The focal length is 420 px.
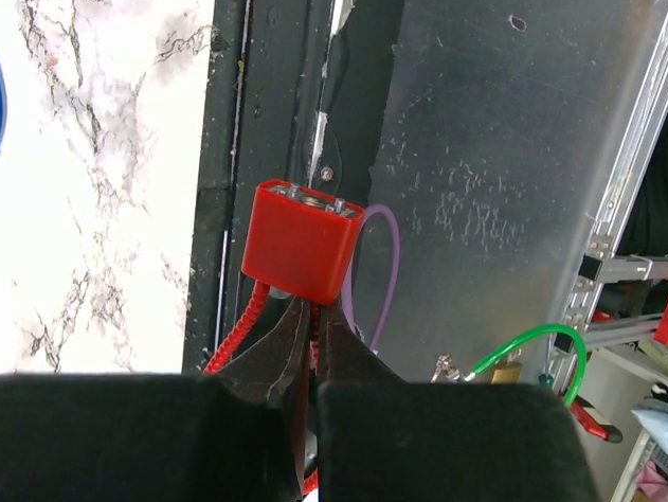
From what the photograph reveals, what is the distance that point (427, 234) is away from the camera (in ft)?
1.414

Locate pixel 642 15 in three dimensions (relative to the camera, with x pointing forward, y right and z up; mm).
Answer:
(483, 362, 276)

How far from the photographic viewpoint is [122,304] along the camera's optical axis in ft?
1.021

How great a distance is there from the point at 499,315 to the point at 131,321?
42.9 centimetres

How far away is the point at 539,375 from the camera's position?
62.3 centimetres

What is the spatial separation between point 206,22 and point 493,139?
0.299 meters

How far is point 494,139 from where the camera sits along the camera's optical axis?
1.424 feet

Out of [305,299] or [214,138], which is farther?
[214,138]

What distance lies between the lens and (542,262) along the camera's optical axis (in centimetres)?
54.4

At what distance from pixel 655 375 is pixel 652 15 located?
154.9cm

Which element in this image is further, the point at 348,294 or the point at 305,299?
the point at 348,294

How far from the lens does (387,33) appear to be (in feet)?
1.117

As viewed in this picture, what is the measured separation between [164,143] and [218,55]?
0.073 meters

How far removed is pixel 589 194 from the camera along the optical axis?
54.7 cm

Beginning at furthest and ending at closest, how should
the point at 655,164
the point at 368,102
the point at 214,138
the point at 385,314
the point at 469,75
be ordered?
1. the point at 655,164
2. the point at 385,314
3. the point at 469,75
4. the point at 368,102
5. the point at 214,138

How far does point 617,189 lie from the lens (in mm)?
574

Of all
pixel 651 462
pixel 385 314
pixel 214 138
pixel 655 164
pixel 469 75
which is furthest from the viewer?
pixel 651 462

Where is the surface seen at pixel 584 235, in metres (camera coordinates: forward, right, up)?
(0.574, 0.351, 0.021)

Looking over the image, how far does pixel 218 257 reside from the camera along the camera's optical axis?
344mm

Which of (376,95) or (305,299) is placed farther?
(376,95)

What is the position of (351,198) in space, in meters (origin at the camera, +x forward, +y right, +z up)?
(0.373, 0.016, 0.047)

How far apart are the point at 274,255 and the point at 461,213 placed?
35.2cm

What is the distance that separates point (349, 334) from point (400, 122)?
30.6 centimetres
